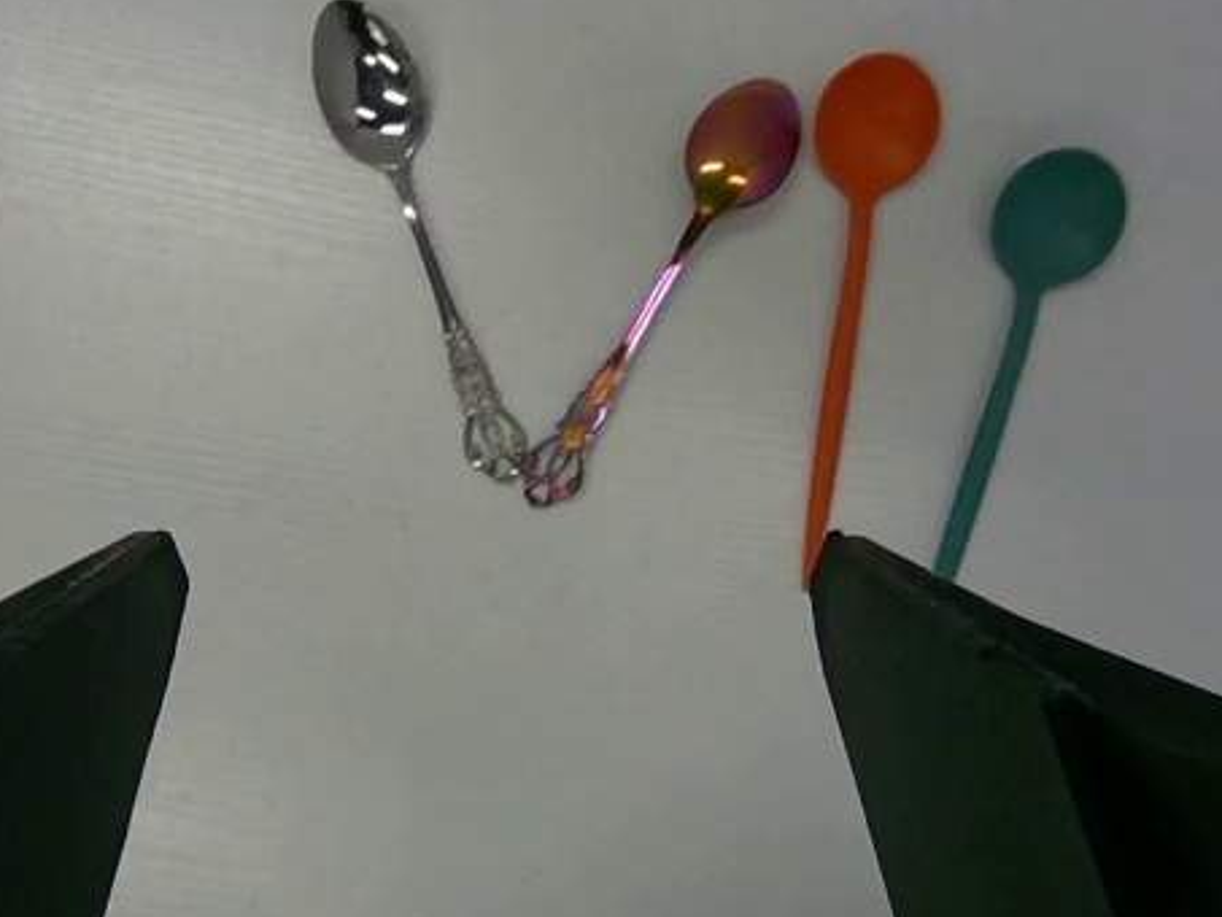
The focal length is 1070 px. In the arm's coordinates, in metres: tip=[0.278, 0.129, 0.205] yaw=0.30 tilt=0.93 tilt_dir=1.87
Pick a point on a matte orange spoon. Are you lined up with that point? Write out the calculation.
Matte orange spoon: at (880, 114)
Going straight down, the gripper lands at: (497, 520)
Error right in the picture ≈ 0.124 m
Error up in the picture ≈ 0.129 m
Picture right, in the arm's axes = (cos(yaw), sin(yaw)) = (cos(0.30), sin(0.30)) = (0.955, 0.296)
Picture up, in the arm's axes = (-sin(yaw), cos(yaw)) = (-0.296, 0.955)
Move = error right · picture right + error up · picture up = 0.124 · (0.955, 0.296) + 0.129 · (-0.296, 0.955) = (0.080, 0.160) m
New position = tip + move = (0.278, 0.129) + (0.080, 0.160) = (0.358, 0.289) m
Distance to move = √(0.080² + 0.160²) = 0.179 m
Lined up (within 0.02 m)? 0.179 ≥ 0.02, so no
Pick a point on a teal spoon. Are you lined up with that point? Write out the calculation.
Teal spoon: at (1058, 217)
Going straight down, the gripper lands at: (497, 520)
Error right in the picture ≈ 0.179 m
Error up in the picture ≈ 0.096 m
Picture right, in the arm's axes = (cos(yaw), sin(yaw)) = (cos(0.30), sin(0.30)) = (0.955, 0.296)
Picture up, in the arm's axes = (-sin(yaw), cos(yaw)) = (-0.296, 0.955)
Move = error right · picture right + error up · picture up = 0.179 · (0.955, 0.296) + 0.096 · (-0.296, 0.955) = (0.143, 0.145) m
New position = tip + move = (0.278, 0.129) + (0.143, 0.145) = (0.421, 0.274) m
Distance to move = √(0.143² + 0.145²) = 0.204 m
Lined up (within 0.02 m)? 0.204 ≥ 0.02, so no
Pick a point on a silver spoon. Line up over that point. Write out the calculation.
Silver spoon: at (370, 87)
Going straight down, the gripper lands at: (497, 520)
Error right in the picture ≈ -0.040 m
Error up in the picture ≈ 0.138 m
Picture right, in the arm's axes = (cos(yaw), sin(yaw)) = (cos(0.30), sin(0.30)) = (0.955, 0.296)
Picture up, in the arm's axes = (-sin(yaw), cos(yaw)) = (-0.296, 0.955)
Move = error right · picture right + error up · picture up = -0.040 · (0.955, 0.296) + 0.138 · (-0.296, 0.955) = (-0.079, 0.120) m
New position = tip + move = (0.278, 0.129) + (-0.079, 0.120) = (0.199, 0.249) m
Distance to move = √((-0.079)² + 0.120²) = 0.144 m
Lined up before moving (within 0.02 m)? 0.144 ≥ 0.02, so no
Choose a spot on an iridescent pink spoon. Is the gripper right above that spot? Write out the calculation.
Iridescent pink spoon: at (743, 149)
Going straight down, the gripper lands at: (497, 520)
Error right in the picture ≈ 0.078 m
Error up in the picture ≈ 0.118 m
Picture right, in the arm's axes = (cos(yaw), sin(yaw)) = (cos(0.30), sin(0.30)) = (0.955, 0.296)
Picture up, in the arm's axes = (-sin(yaw), cos(yaw)) = (-0.296, 0.955)
Move = error right · picture right + error up · picture up = 0.078 · (0.955, 0.296) + 0.118 · (-0.296, 0.955) = (0.040, 0.136) m
New position = tip + move = (0.278, 0.129) + (0.040, 0.136) = (0.318, 0.265) m
Distance to move = √(0.040² + 0.136²) = 0.142 m
Lined up (within 0.02 m)? 0.142 ≥ 0.02, so no
